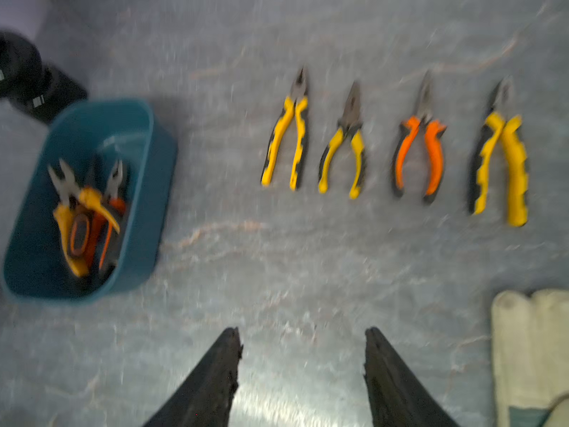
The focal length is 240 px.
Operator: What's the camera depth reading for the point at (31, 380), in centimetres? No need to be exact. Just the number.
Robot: 33
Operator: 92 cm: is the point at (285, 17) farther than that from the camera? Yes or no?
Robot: No
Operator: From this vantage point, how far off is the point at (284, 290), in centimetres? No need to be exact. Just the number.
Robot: 29
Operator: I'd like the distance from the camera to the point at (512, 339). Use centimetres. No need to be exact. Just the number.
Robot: 21
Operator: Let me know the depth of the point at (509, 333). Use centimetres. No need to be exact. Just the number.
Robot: 22
